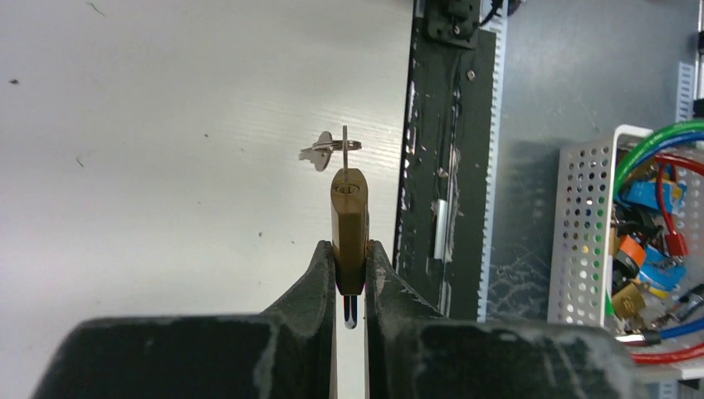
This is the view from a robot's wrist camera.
Input: How far is the spot at (188,149) from me, looking through this camera? Roughly is fine.
Output: I'd say 34 centimetres.
Input: In this picture, how far from the camera is the spot at (681,199)? Roughly is fine.
Output: Close to 49 centimetres.
Input: What's the camera's distance to the spot at (540,25)? Roughly is fine.
Output: Estimated at 47 centimetres.
